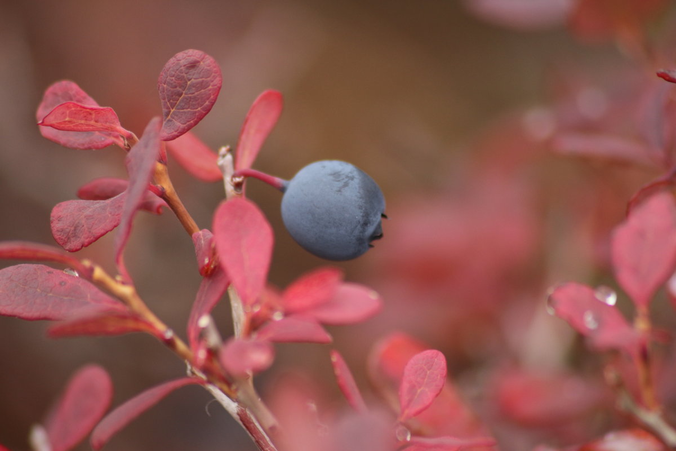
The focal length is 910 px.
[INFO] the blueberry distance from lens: 8.3 centimeters.
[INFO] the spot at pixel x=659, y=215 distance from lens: 8.7 centimeters.
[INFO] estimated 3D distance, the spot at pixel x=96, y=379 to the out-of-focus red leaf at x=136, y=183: 2.9 centimeters.
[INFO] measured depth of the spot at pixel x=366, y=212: 8.4 centimeters.
